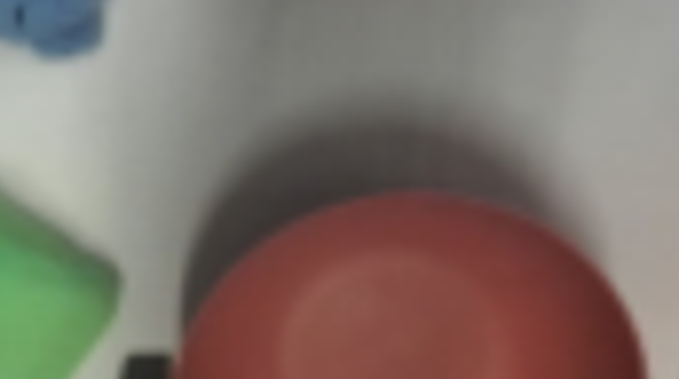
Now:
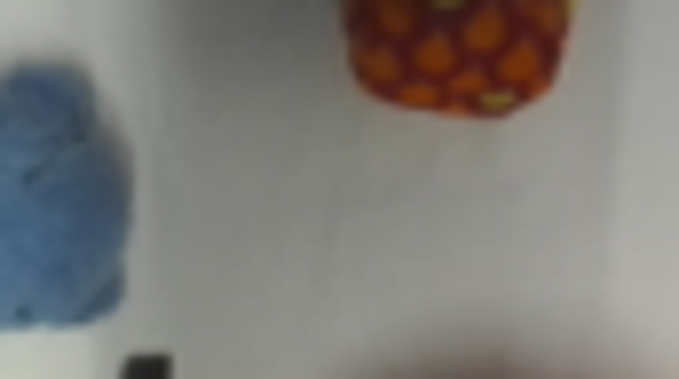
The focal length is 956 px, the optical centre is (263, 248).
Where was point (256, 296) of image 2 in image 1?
[212, 52]
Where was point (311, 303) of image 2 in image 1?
[257, 64]
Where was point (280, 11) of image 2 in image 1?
out of view
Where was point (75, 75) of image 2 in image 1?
out of view
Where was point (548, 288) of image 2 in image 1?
[453, 71]
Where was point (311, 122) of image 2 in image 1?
out of view
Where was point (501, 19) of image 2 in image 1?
out of view
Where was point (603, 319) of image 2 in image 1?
[496, 105]
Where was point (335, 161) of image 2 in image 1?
out of view
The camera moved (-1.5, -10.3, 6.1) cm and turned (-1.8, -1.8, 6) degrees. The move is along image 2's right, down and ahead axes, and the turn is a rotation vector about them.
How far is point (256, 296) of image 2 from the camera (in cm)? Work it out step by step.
Match in image 1: (212, 52)
Lens distortion: small
With the camera's turn undone = (212, 52) rotated by (1.8, 1.8, -6) degrees = (220, 26)
Disparity in y = 26 - 296 = -270 px
Pixels from centre = 26 - 248 = -222 px
Depth = (focal length * move down - pixels from centre * move ahead) / disparity = (956 * (-10.3) - (-222) * 6.1) / (-270) = (-9846.8 - (-1354.2)) / (-270) = -8492.6 / (-270) = 31.5 cm
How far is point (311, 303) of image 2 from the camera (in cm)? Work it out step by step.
Match in image 1: (257, 64)
Lens distortion: small
With the camera's turn undone = (257, 64) rotated by (1.8, 1.8, -6) degrees = (266, 33)
Disparity in y = 33 - 303 = -270 px
Pixels from centre = 33 - 248 = -215 px
Depth = (focal length * move down - pixels from centre * move ahead) / disparity = (956 * (-10.3) - (-215) * 6.1) / (-270) = (-9846.8 - (-1311.5)) / (-270) = -8535.3 / (-270) = 31.6 cm
